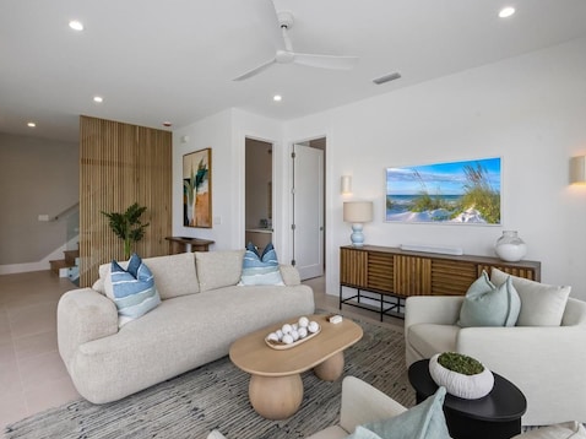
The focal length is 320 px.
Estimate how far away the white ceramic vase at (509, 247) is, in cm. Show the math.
Endpoints: (494, 246), (527, 246)
Real size ≈ 30.8 cm
Size in the image = 527 - 494 = 33 px
Distance = focal length × real size / size in the image = 320 × 30.8 / 33 = 298.7 cm
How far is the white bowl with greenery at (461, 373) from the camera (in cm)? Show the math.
Endpoints: (428, 366), (493, 386)
Real size ≈ 33.1 cm
Size in the image = √((493 - 428)² + (386 - 366)²) = 68 px
Distance = focal length × real size / size in the image = 320 × 33.1 / 68 = 155.8 cm
